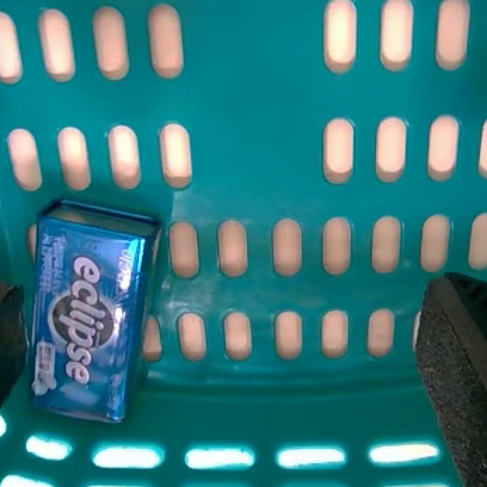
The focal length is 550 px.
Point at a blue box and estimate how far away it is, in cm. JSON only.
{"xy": [96, 256], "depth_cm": 18.5}
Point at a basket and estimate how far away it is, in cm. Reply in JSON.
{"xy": [354, 105], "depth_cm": 18.3}
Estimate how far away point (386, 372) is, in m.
0.223
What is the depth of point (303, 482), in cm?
19.4
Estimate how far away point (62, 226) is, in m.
0.182
